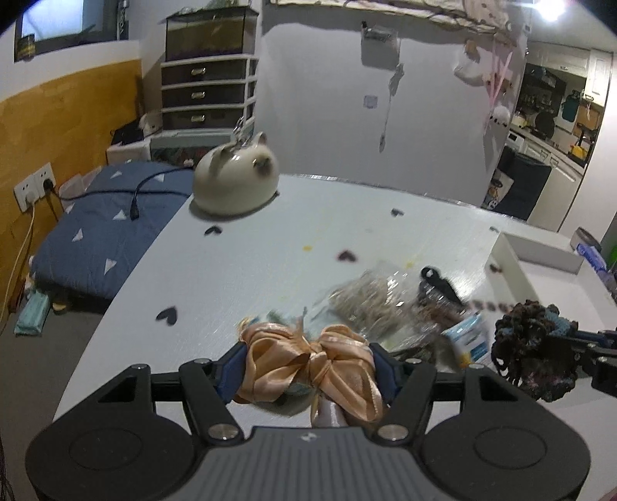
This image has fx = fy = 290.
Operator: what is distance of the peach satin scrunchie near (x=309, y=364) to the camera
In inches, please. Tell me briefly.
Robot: I'd say 5.2 inches.
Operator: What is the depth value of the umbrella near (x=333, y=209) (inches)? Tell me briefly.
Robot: This photo doesn't show any umbrella.
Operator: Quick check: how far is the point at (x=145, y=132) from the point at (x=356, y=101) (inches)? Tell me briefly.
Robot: That's roughly 34.1 inches.
